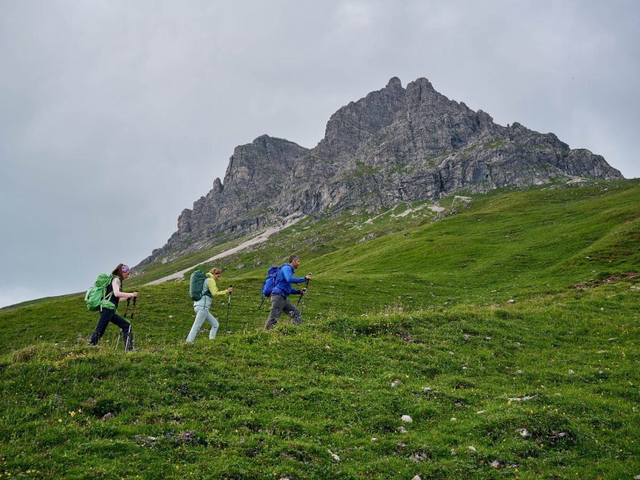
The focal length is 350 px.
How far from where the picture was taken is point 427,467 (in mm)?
8695

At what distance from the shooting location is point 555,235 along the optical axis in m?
65.3

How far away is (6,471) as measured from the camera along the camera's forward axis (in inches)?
275

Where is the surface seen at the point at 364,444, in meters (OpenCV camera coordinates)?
(1.22, 5.66, 9.62)

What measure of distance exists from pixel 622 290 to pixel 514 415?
25.1m

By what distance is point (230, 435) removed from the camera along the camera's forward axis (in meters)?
9.18

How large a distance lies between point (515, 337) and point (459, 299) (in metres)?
19.9

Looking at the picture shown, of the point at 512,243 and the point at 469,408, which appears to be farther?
the point at 512,243

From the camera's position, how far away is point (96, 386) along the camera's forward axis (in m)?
10.7

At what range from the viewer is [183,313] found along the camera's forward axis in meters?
33.6

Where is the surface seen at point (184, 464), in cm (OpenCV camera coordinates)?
(-309, 513, 792)

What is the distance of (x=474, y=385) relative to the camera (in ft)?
44.8

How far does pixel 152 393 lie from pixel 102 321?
568 centimetres

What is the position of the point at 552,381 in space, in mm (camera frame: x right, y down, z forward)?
(9491, 5771, 14141)

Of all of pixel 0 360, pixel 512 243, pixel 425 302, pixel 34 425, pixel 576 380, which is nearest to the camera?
pixel 34 425

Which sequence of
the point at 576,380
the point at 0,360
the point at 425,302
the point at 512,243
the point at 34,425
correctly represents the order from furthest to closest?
1. the point at 512,243
2. the point at 425,302
3. the point at 576,380
4. the point at 0,360
5. the point at 34,425

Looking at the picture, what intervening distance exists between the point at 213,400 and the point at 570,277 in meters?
41.9

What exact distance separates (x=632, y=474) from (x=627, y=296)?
2296 centimetres

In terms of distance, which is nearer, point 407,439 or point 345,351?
point 407,439

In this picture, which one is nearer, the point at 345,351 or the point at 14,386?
the point at 14,386

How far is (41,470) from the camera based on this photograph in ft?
23.8

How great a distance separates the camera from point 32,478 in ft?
22.9

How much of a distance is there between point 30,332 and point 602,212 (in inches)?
4068
